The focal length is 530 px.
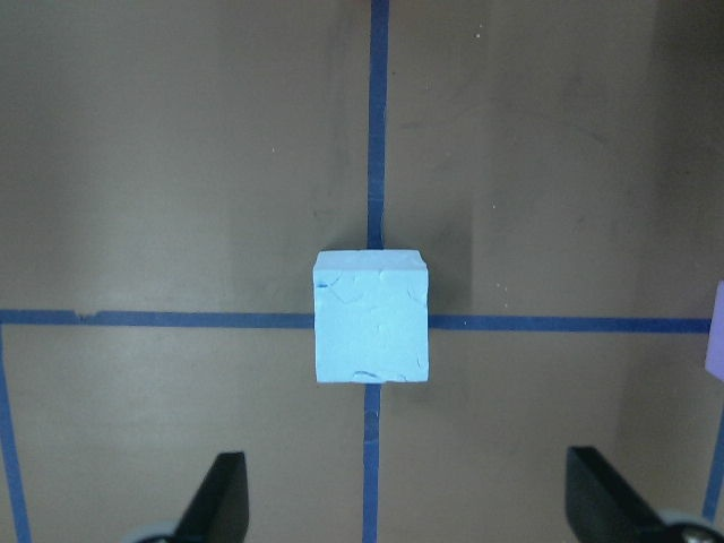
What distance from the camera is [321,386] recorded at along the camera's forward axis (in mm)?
344

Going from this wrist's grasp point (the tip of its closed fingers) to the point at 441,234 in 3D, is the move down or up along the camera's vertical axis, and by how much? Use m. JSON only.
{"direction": "up", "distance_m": 0.080}

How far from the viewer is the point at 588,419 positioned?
0.35 metres

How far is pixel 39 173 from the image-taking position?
1.025ft

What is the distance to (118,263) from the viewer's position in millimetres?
325

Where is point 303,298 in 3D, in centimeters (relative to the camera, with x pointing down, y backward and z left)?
(1.7, -33.0, 3.8)

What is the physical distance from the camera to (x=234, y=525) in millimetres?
132

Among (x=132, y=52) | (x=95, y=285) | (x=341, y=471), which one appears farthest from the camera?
(x=341, y=471)

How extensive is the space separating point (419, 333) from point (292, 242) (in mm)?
101

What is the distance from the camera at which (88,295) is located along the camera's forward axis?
330 millimetres

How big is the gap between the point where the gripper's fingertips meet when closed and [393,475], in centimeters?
21.5

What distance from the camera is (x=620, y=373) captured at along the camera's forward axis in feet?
1.12

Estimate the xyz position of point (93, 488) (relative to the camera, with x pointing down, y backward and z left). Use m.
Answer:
(0.150, -0.362, 0.187)

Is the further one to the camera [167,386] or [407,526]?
[407,526]

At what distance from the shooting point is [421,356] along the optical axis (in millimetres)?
274

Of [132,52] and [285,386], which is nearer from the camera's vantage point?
[132,52]

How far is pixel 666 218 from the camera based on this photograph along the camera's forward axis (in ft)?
1.04

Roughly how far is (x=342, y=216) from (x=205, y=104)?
0.10 m

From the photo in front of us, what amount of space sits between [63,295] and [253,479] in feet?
0.57

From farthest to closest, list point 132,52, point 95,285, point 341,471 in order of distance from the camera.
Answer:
point 341,471 → point 95,285 → point 132,52

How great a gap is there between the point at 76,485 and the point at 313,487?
0.16 meters

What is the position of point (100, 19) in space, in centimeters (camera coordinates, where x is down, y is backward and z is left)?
(-14.1, -29.2, 14.8)

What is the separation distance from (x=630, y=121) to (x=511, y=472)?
0.774ft

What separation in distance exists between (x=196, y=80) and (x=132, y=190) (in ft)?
0.25

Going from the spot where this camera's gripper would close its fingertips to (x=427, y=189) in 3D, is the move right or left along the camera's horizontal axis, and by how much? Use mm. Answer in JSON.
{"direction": "right", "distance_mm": 26}

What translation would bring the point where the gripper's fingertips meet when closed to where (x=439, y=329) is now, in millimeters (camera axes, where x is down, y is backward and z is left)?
(-21, -174, -36)

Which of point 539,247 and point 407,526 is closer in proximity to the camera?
point 539,247
